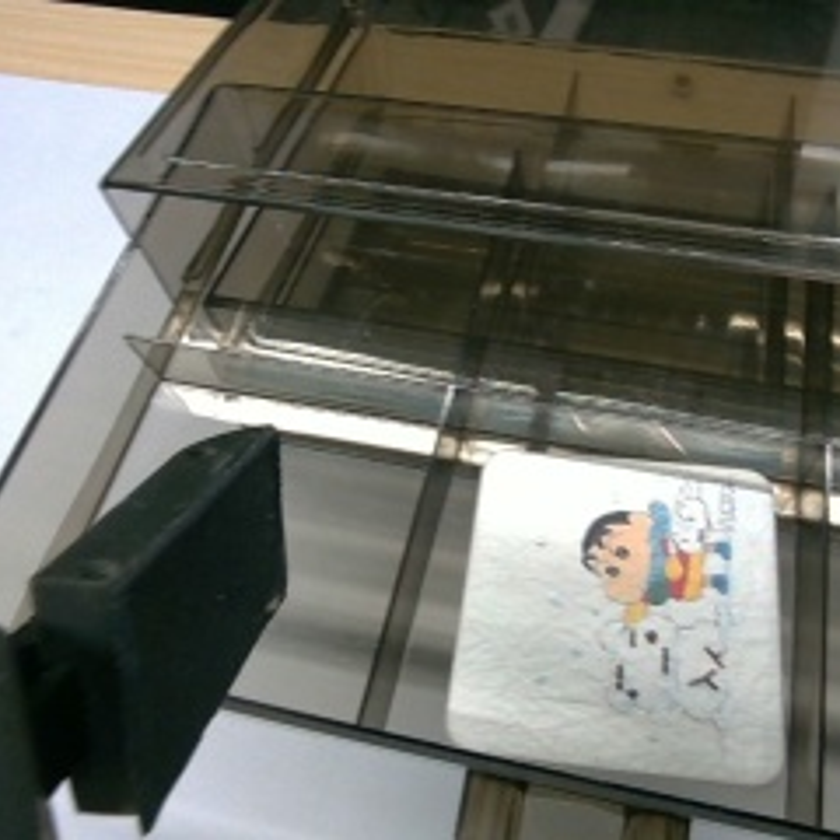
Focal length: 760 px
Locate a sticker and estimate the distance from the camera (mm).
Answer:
(617, 621), 136 millimetres
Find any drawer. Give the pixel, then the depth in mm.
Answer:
(348, 579), 219 millimetres
